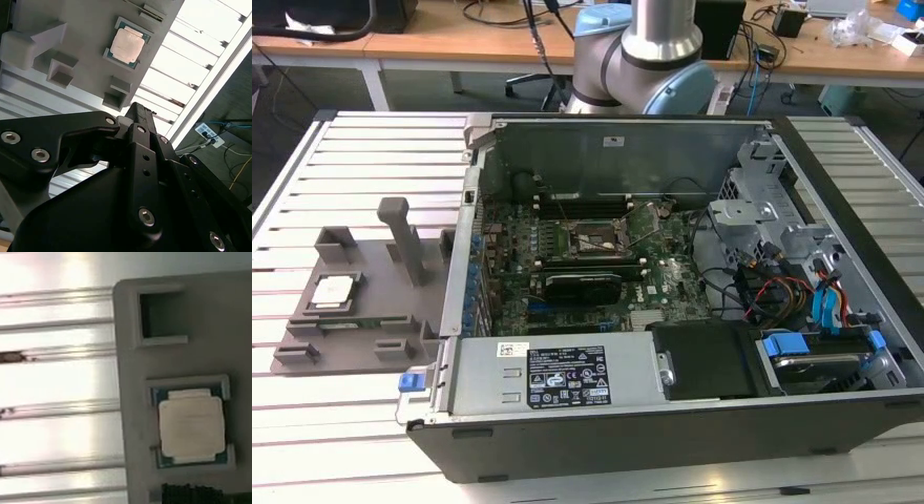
1. Is it more than 80 centimeters from the camera to the spot at x=141, y=374? Return a boolean.
False
2. Give me the range from the camera to the cpu at pixel x=190, y=426. Answer in cm.
35.0
3. How far does the spot at x=178, y=472 lie from the point of view of this shot in cm?
35.7
4. Give an estimate of the distance between the spot at x=178, y=472 and the cpu at pixel x=190, y=426. Answer in cm.
3.2
